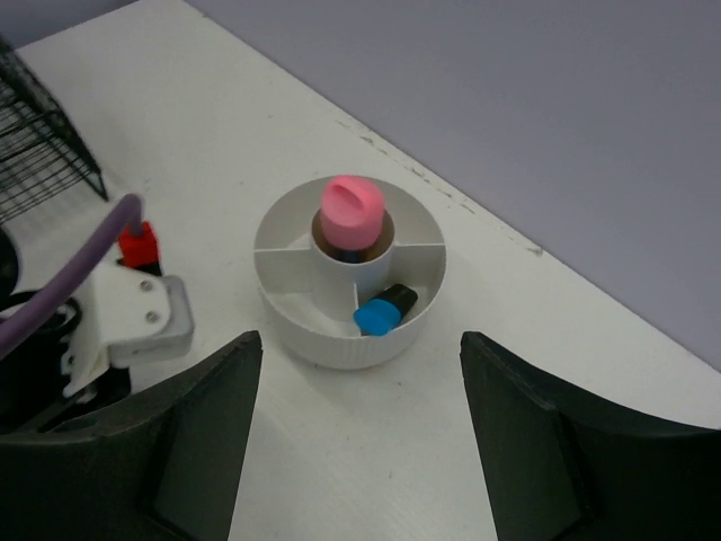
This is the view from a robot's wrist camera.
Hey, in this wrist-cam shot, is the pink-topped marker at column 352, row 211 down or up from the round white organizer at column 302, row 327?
up

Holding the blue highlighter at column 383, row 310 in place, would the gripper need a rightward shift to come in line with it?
yes

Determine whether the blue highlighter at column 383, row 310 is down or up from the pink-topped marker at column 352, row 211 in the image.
down

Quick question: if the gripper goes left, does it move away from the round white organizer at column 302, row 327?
no

